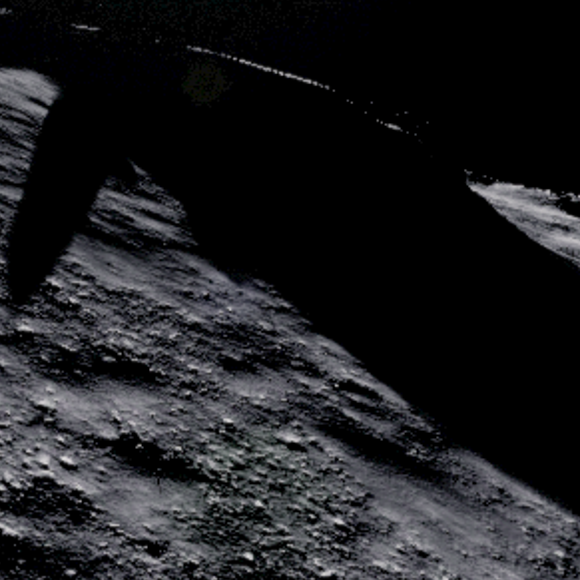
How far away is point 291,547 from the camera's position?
4.36 metres

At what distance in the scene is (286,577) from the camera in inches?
161

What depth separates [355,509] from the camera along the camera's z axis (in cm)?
511

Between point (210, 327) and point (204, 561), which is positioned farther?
point (210, 327)

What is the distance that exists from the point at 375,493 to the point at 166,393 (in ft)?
5.91

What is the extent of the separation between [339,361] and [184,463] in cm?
340

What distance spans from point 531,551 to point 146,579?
3.52m

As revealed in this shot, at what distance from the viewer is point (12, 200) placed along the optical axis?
24.7 ft

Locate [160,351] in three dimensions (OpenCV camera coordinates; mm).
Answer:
(-1201, 519, 5837)

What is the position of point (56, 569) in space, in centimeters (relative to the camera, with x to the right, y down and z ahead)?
(-117, 133, 331)

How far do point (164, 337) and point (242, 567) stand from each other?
2.59 metres

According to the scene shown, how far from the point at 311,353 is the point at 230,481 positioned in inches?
119

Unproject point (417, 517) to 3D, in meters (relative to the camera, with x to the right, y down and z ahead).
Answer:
(0.92, 1.67, 5.44)

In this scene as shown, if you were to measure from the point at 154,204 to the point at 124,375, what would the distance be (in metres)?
5.63

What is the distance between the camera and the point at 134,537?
3.75 metres

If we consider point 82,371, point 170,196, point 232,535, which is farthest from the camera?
point 170,196

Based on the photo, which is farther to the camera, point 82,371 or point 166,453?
point 82,371

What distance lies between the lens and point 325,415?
6.28 metres

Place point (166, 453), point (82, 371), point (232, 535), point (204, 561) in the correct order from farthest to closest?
point (82, 371)
point (166, 453)
point (232, 535)
point (204, 561)

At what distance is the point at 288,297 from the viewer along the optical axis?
9.01m

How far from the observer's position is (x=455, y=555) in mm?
5217

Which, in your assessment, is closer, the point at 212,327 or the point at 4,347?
the point at 4,347

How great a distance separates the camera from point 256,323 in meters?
7.57
